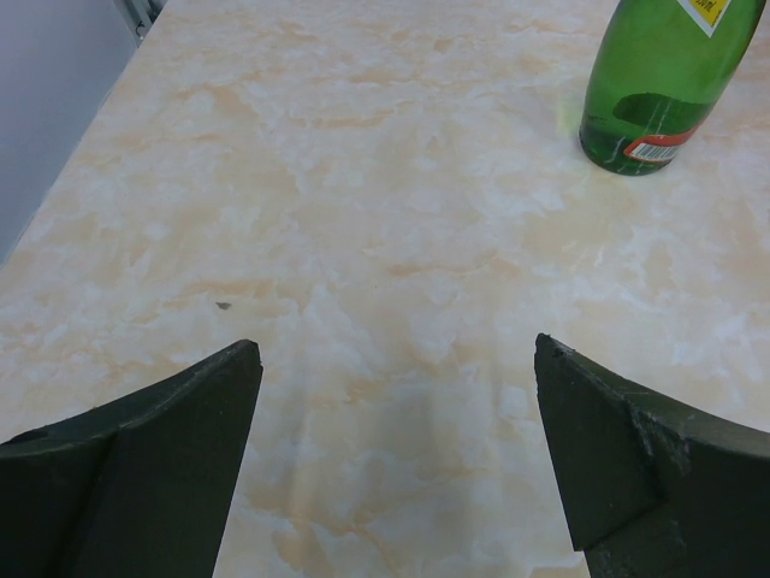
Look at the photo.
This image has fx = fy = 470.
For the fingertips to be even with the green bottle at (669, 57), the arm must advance 0.150 m.
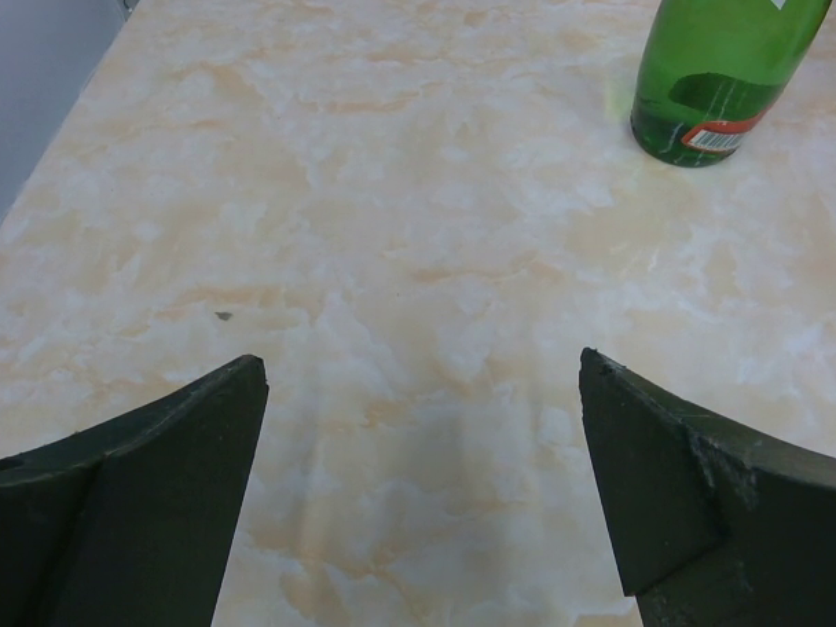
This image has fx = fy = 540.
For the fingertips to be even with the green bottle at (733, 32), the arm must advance 0.150 m.
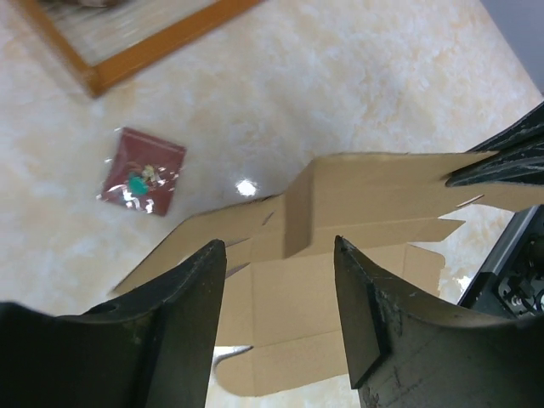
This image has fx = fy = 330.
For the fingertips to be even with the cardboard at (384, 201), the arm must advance 0.067 m.
